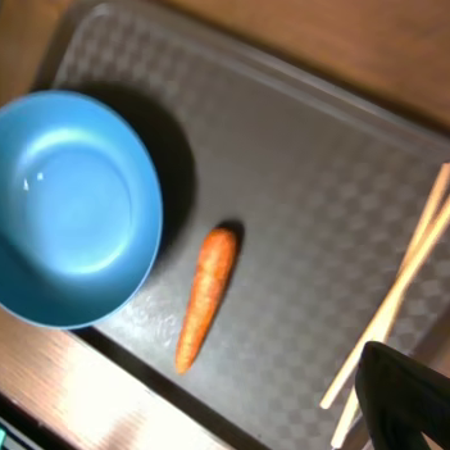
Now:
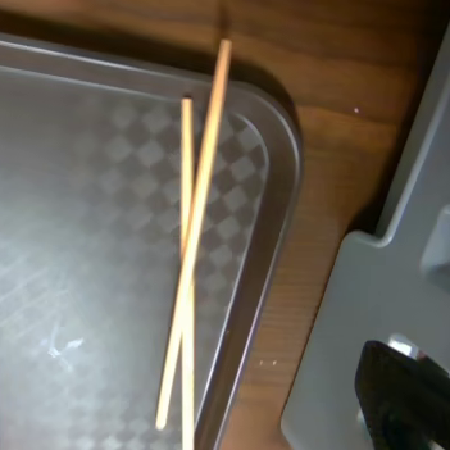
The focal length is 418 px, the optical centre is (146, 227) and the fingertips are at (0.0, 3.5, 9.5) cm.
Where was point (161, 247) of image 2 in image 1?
[384, 263]
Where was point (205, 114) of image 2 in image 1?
out of view
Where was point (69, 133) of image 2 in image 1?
[350, 160]
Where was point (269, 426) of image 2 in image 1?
out of view
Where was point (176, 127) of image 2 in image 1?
[431, 181]
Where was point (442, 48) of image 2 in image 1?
out of view
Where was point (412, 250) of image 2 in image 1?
out of view
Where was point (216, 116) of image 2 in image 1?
out of view
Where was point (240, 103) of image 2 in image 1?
out of view
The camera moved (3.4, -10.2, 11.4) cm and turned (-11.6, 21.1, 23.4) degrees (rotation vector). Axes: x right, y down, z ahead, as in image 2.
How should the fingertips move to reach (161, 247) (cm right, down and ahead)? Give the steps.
Same point in image 1: (384, 263)
Lens distortion: small
Without the rotation = (384, 263) rotated by (11.6, -21.1, -23.4) degrees = (194, 122)
Parallax in y = 122 - 247 = -125 px
Pixels from centre = 122 - 227 = -105 px
Depth = (focal length * move down - pixels from centre * move ahead) / parallax = (418 * (-10.2) - (-105) * 11.4) / (-125) = (-4263.6 - (-1197)) / (-125) = -3066.6 / (-125) = 24.5 cm
Right of the camera = (x - centre x) * depth / focal length = (161 - 146) * 24.5 / 418 = 0.9 cm
Down from the camera = (y - centre y) * depth / focal length = (247 - 227) * 24.5 / 418 = 1.2 cm
From the fingertips = (right, down, depth) - fingertips = (0.9, 1.2, 24.5) - (0.0, 3.5, 9.5) = (0.9, -2.3, 15.0) cm
Between the fingers? no
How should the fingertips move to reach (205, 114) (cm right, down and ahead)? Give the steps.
Same point in image 1: out of view, so can't triangulate
Estimated depth ≈ 21.8 cm
Right of the camera = (x - centre x) * depth / focal length = (205 - 146) * 21.8 / 418 = 3.1 cm
Down from the camera = (y - centre y) * depth / focal length = (114 - 227) * 21.8 / 418 = -5.9 cm
From the fingertips = (right, down, depth) - fingertips = (3.1, -5.9, 21.8) - (0.0, 3.5, 9.5) = (3.1, -9.4, 12.3) cm
Between the fingers? no
